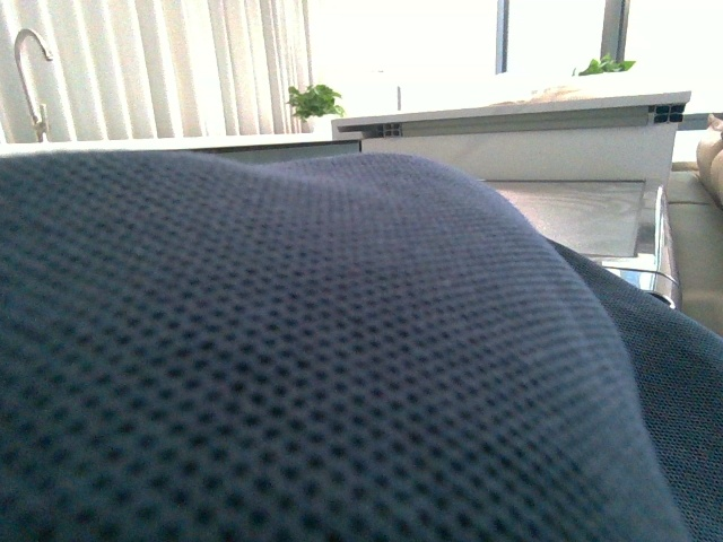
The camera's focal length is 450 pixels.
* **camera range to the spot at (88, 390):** 5.1 cm
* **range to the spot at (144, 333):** 5.6 cm
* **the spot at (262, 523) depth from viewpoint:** 4.8 cm
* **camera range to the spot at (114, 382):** 5.2 cm
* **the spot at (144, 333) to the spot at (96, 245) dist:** 1.6 cm
